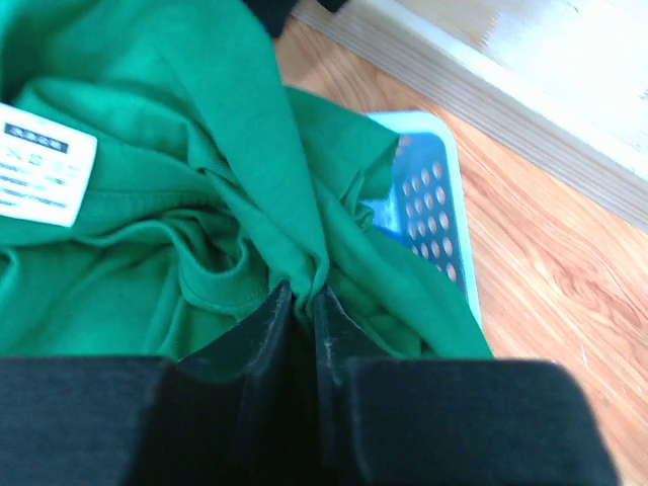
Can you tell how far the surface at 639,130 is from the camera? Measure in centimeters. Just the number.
32
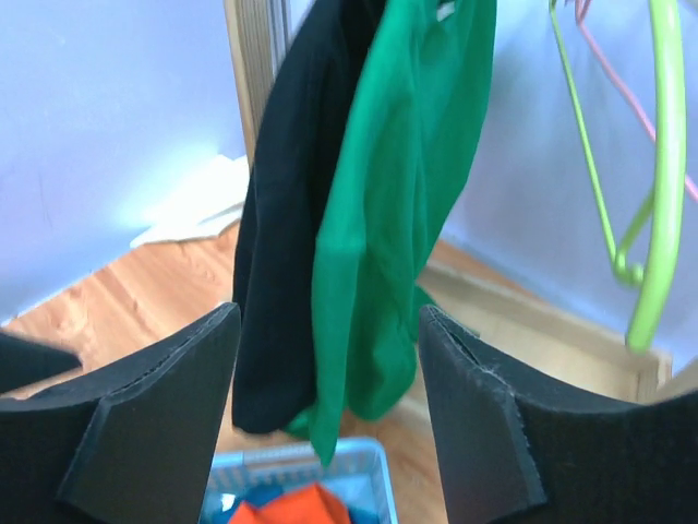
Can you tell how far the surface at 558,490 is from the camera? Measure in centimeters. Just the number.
6
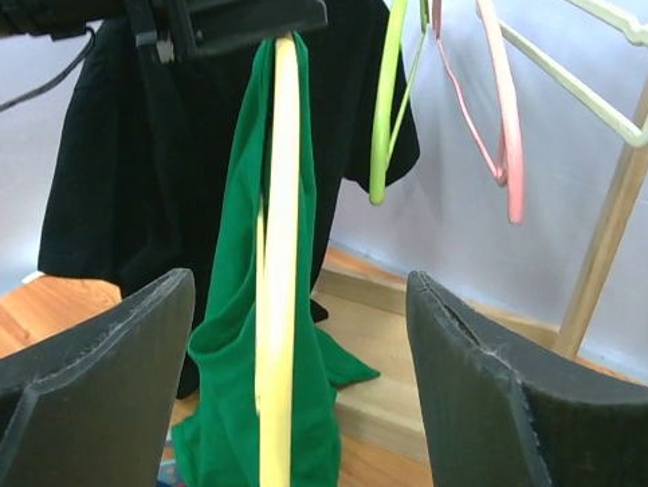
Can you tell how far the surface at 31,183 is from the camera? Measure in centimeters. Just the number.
84
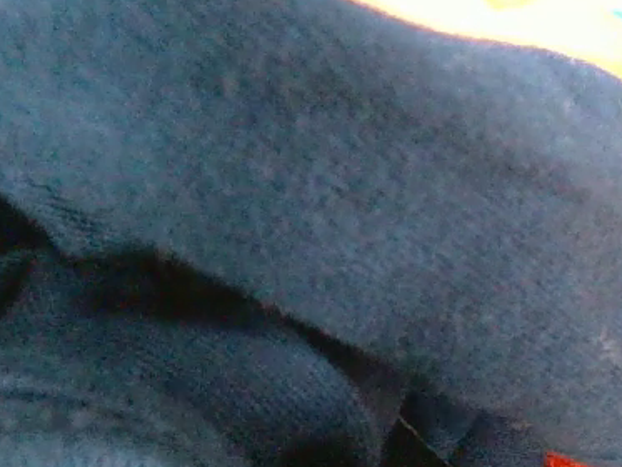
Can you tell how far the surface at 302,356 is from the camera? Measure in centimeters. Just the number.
7
